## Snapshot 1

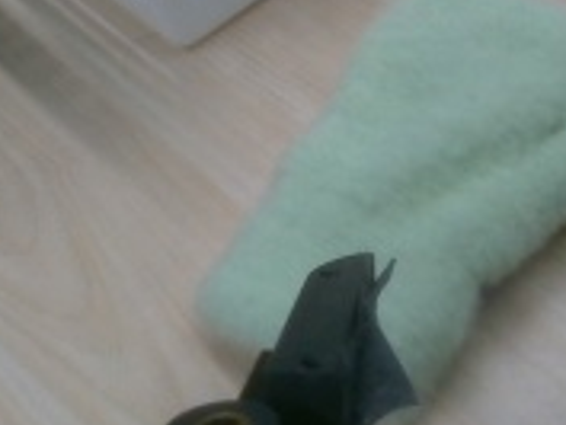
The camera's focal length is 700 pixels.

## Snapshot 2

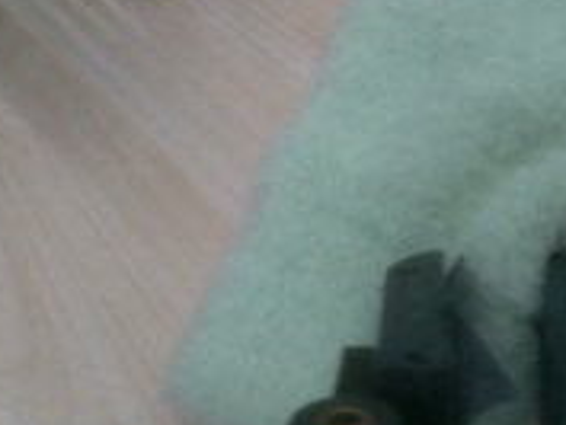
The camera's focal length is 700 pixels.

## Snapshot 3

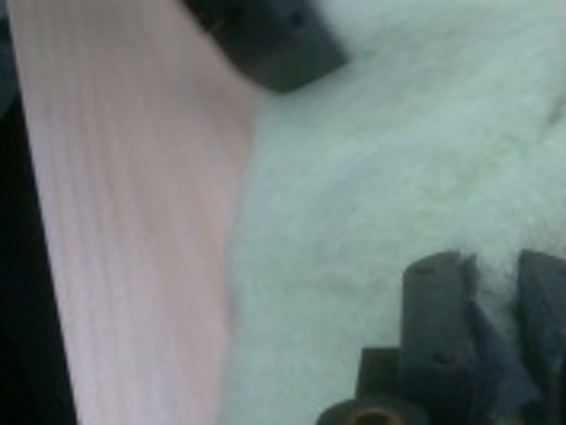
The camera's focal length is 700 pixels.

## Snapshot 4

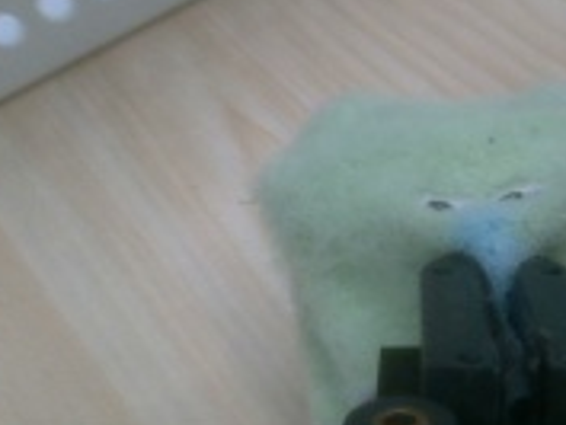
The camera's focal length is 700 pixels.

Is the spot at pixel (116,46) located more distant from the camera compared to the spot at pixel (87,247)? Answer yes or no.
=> yes
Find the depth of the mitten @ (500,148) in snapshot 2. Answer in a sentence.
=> The distance between the lens and the mitten @ (500,148) in snapshot 2 is 10.3 cm.
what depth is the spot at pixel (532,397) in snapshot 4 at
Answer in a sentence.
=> The camera is separated from the spot at pixel (532,397) in snapshot 4 by 7.9 cm.
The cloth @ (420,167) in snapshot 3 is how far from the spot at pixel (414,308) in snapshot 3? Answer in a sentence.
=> Measured point to point, the spot at pixel (414,308) in snapshot 3 and the cloth @ (420,167) in snapshot 3 are 3.5 cm apart.
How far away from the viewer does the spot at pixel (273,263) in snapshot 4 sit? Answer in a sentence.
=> Looking through the camera, the spot at pixel (273,263) in snapshot 4 is about 18.6 cm away.
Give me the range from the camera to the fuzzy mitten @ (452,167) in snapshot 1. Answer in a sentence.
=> From the lens, the fuzzy mitten @ (452,167) in snapshot 1 is about 15.9 cm away.
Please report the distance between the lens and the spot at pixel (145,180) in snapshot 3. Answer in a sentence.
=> The distance between the lens and the spot at pixel (145,180) in snapshot 3 is 17.2 cm.
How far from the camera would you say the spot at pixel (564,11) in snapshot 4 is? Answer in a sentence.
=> The distance between the lens and the spot at pixel (564,11) in snapshot 4 is 21.9 cm.
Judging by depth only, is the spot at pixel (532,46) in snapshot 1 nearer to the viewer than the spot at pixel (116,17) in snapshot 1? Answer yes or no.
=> yes
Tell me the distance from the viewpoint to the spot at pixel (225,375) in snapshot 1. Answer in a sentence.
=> The depth at the spot at pixel (225,375) in snapshot 1 is 16.5 cm.
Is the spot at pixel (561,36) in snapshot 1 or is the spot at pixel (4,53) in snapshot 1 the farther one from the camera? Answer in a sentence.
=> Ranking the spot at pixel (561,36) in snapshot 1 and the spot at pixel (4,53) in snapshot 1 by depth, the farther comes out as the spot at pixel (4,53) in snapshot 1.
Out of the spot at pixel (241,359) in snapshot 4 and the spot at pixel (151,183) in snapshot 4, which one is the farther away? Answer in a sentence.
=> Of the spot at pixel (241,359) in snapshot 4 and the spot at pixel (151,183) in snapshot 4, the more distant from the viewpoint is the spot at pixel (151,183) in snapshot 4.
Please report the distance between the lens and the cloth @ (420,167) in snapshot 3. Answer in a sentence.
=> The z-distance from the camera to the cloth @ (420,167) in snapshot 3 is 11.2 cm.
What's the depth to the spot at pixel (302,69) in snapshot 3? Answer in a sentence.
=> The camera sees the spot at pixel (302,69) in snapshot 3 at a depth of 12.4 cm.
